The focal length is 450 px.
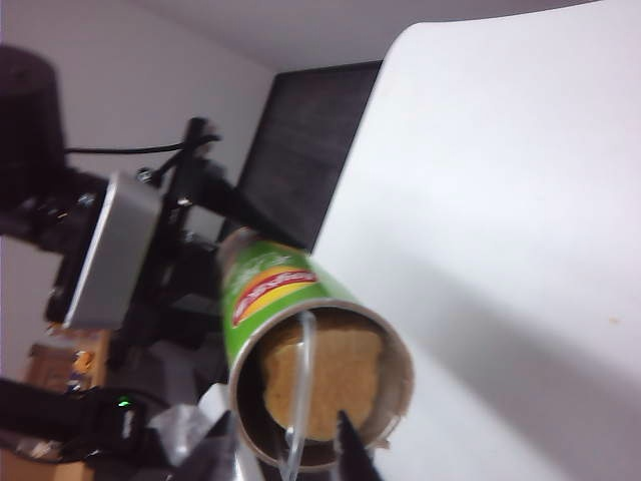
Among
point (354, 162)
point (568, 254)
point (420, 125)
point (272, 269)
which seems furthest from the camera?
point (354, 162)

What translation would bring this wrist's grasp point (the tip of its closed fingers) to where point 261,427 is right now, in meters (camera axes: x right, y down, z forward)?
(-0.017, 0.038, 0.086)

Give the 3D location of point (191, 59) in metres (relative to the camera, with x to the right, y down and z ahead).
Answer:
(-0.891, -1.189, 3.032)

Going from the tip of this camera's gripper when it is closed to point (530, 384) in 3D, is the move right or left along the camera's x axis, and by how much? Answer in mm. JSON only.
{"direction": "right", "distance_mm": 143}

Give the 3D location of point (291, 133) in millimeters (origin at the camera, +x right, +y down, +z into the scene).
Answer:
(-224, -689, 2977)

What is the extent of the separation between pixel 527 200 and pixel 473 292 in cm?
8.2

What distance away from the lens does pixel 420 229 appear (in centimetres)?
44.8

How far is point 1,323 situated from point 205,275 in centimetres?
363.7

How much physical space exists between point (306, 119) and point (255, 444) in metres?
2.764

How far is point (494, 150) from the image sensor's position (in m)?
0.392

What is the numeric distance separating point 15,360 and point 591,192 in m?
3.932

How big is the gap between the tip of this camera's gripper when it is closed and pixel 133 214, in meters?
0.147

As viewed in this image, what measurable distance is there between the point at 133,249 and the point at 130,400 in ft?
1.469

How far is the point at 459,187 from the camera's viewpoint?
16.42 inches

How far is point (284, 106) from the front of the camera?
10.612ft

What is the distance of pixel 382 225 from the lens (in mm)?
510

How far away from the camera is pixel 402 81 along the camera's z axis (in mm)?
565

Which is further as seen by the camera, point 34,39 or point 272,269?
point 34,39

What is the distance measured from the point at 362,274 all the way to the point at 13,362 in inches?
144.82

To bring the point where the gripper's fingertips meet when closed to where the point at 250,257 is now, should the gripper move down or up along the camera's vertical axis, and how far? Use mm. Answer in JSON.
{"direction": "up", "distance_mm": 27}

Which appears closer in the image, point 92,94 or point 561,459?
point 561,459

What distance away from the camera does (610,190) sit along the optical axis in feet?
0.958

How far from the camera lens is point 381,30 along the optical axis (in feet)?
5.374

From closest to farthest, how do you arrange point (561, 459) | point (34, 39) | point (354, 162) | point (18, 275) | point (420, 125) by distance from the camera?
point (561, 459)
point (420, 125)
point (354, 162)
point (34, 39)
point (18, 275)

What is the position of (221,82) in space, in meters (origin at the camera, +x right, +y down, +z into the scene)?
(-0.721, -1.080, 3.156)

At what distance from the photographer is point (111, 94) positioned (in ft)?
9.540
